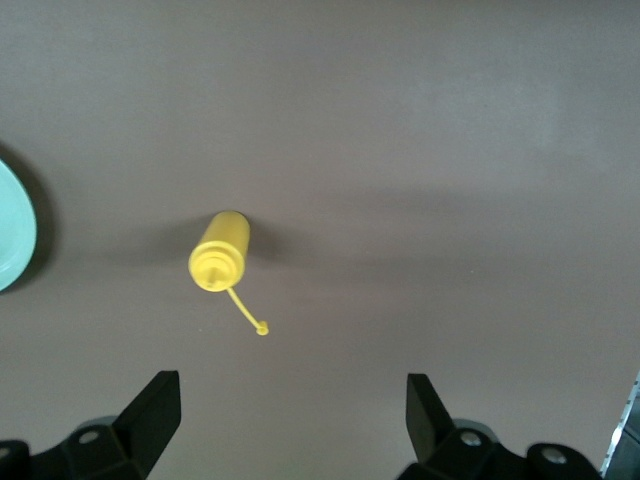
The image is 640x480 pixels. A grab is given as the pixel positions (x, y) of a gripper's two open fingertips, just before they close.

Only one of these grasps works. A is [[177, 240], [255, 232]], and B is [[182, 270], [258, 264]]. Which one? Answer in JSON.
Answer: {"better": "B", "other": "slips"}

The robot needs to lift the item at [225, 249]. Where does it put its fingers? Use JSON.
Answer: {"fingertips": [[182, 247], [254, 270]]}

